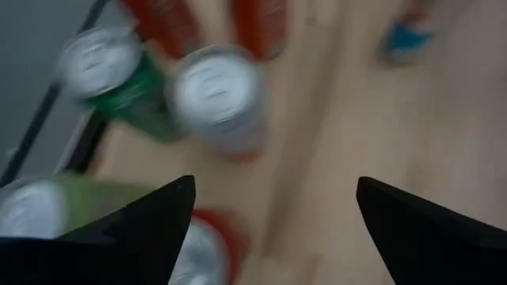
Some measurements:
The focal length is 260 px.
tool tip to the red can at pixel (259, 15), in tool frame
0.3 inches to the left, 3.3 inches up, 5.4 inches forward.
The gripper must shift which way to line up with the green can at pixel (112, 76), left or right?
Left.
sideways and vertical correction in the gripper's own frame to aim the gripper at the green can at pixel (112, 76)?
4.1 inches to the left, 1.6 inches up.
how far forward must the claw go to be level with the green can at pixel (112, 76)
~3.0 inches.
